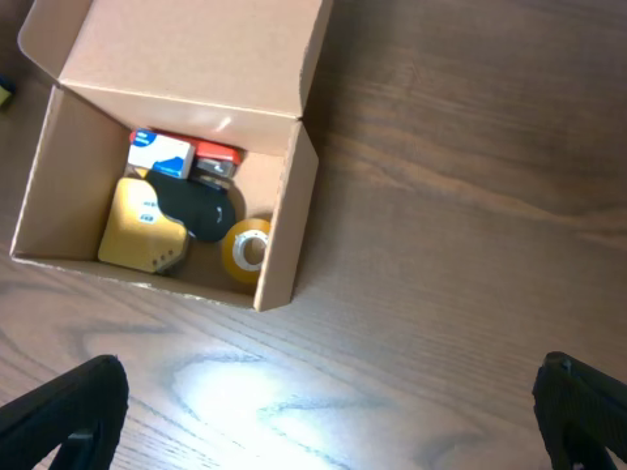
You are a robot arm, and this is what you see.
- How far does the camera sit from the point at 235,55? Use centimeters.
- The depth is 30.6 cm.
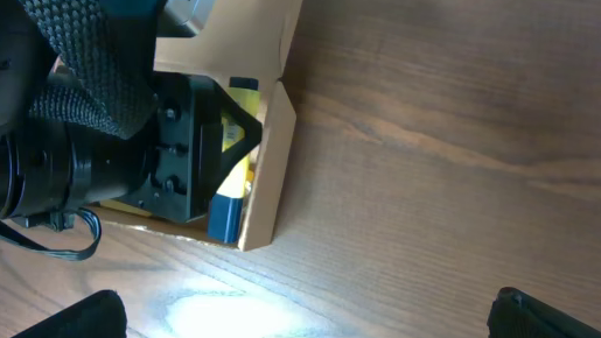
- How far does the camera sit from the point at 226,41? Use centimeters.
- The depth is 30.5 cm.
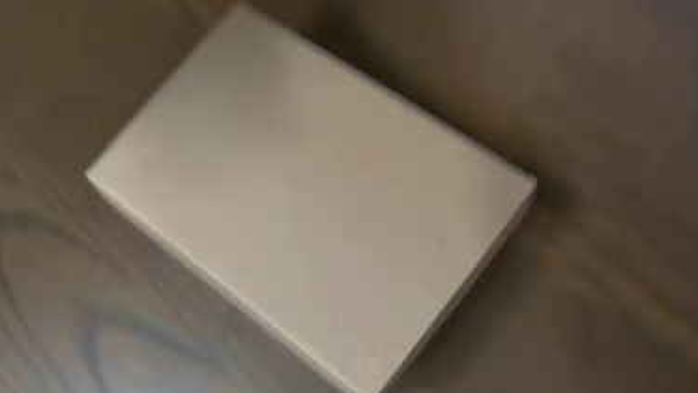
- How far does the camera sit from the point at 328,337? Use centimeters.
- The depth is 28.8 cm.
